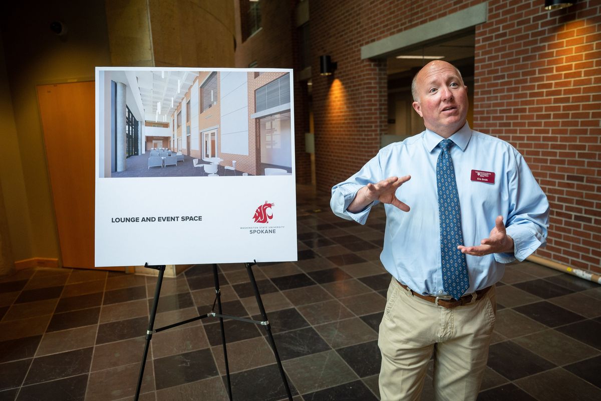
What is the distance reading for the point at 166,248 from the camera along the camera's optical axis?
6.71ft

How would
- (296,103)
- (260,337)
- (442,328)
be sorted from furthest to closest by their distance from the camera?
(296,103) → (260,337) → (442,328)

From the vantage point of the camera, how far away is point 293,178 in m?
2.04

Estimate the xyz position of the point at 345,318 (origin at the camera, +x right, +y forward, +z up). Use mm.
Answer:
(358, 3320, -943)

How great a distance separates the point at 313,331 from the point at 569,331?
1833 millimetres

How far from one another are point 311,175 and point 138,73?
368 inches

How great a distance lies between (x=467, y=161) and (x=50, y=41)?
4675 mm

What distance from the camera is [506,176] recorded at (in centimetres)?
149

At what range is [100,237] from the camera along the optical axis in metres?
2.03

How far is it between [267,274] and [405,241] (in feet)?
9.96

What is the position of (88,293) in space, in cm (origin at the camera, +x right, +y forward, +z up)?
(-207, 405, -91)

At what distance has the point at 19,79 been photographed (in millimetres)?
4574

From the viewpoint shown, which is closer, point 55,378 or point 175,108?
point 175,108

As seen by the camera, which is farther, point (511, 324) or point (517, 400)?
point (511, 324)

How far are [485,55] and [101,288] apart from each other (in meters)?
4.95

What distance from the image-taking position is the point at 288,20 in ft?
34.9

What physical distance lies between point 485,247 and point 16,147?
514 cm

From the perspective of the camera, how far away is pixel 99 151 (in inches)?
77.7

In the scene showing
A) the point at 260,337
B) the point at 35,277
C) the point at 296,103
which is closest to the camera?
the point at 260,337

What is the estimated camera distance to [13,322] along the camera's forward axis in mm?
3471

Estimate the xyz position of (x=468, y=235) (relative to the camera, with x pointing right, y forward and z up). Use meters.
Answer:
(0.60, 1.49, -0.13)

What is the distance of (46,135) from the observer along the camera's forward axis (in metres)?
4.62
